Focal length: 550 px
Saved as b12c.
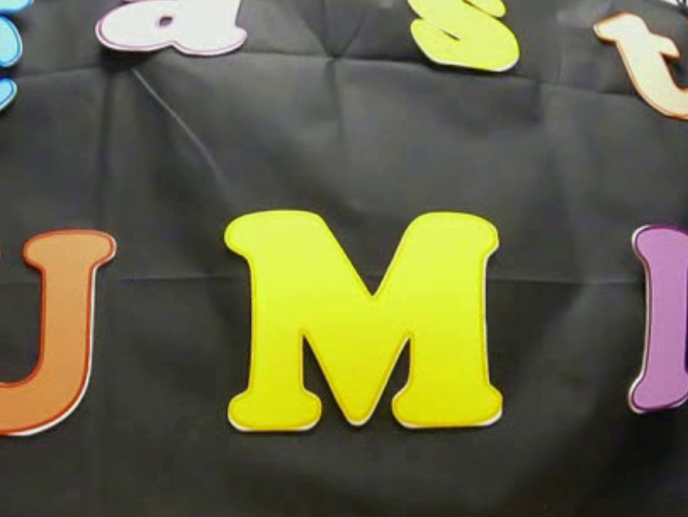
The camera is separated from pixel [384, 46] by 0.810 meters.
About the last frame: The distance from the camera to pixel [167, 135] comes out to 0.694 meters.
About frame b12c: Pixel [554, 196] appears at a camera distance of 0.797 meters.
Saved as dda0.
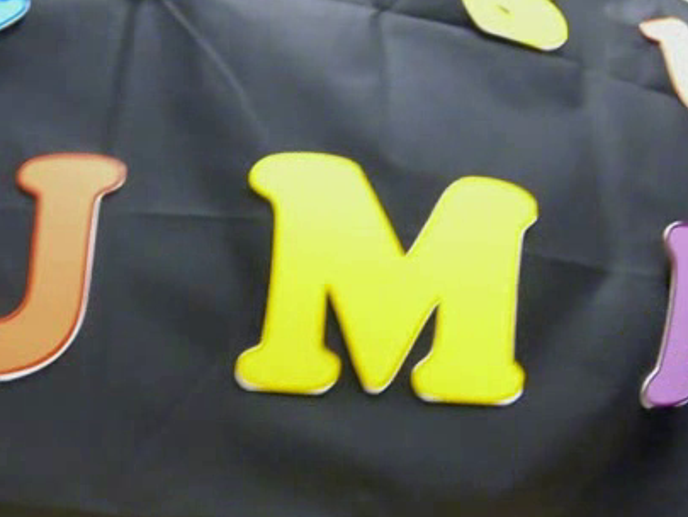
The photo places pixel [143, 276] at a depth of 0.554 meters.
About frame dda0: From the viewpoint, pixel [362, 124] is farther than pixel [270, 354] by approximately 0.091 meters.
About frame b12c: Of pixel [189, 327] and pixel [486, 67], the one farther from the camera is pixel [486, 67].
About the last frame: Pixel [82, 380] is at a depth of 0.514 meters.
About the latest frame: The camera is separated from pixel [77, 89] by 0.590 meters.
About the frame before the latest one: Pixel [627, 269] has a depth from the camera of 0.758 meters.
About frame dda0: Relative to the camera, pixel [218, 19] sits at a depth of 0.661 meters.
